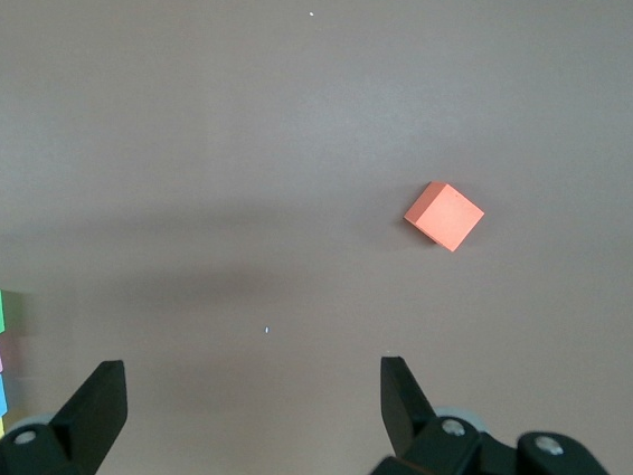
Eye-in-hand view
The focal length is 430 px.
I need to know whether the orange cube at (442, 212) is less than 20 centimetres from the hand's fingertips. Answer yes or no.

No.

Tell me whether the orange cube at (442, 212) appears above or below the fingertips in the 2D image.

Above.

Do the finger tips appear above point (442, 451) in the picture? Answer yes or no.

Yes.

